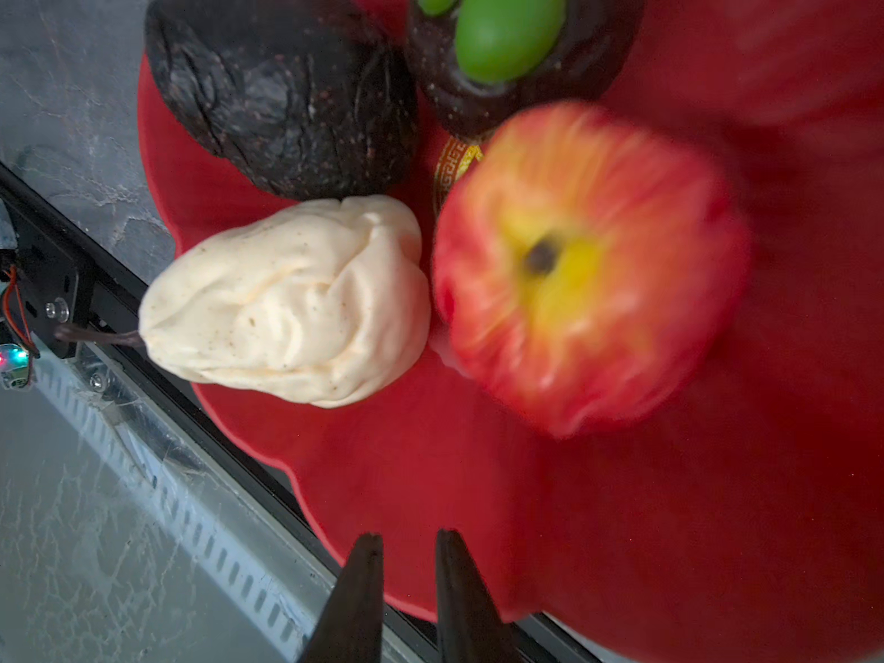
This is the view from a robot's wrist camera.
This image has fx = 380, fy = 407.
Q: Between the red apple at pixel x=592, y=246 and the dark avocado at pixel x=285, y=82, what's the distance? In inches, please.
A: approximately 3 in
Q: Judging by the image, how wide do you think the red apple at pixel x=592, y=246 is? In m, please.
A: approximately 0.06 m
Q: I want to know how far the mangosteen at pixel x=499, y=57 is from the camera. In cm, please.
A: approximately 9 cm
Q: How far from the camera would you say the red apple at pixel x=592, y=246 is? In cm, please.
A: approximately 7 cm
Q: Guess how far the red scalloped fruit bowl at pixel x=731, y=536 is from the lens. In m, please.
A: approximately 0.09 m
